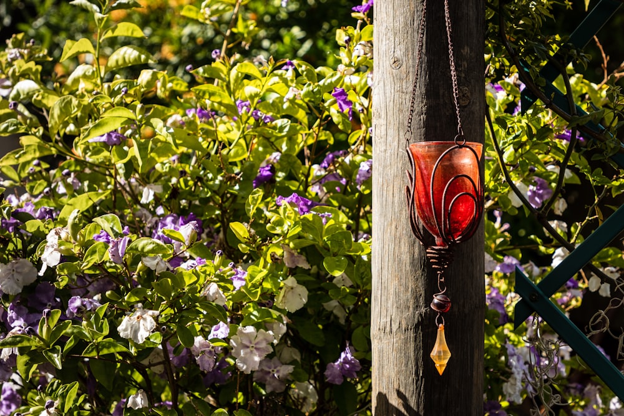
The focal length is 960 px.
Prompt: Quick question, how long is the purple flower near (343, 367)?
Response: 40 mm

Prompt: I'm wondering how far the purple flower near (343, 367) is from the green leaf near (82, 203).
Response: 313 mm

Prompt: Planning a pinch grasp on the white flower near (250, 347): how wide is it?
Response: 41 mm

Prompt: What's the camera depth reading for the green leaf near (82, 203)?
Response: 982 mm

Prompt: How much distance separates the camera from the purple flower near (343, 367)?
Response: 935 mm

